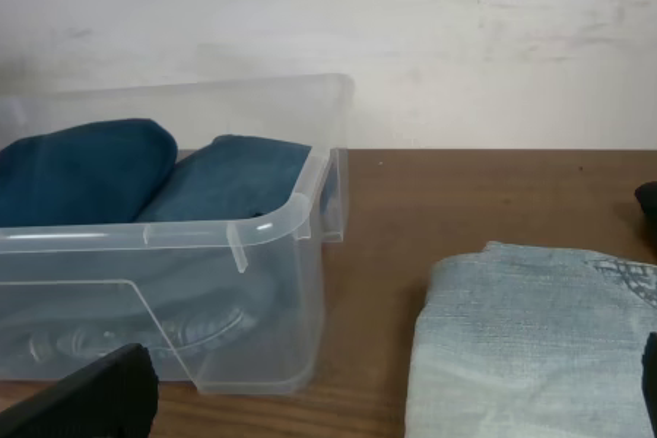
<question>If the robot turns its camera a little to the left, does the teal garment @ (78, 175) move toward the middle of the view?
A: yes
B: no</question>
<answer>A</answer>
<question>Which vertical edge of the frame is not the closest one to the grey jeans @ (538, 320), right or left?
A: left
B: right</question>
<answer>A</answer>
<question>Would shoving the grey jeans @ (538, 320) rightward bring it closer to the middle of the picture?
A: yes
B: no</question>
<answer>B</answer>
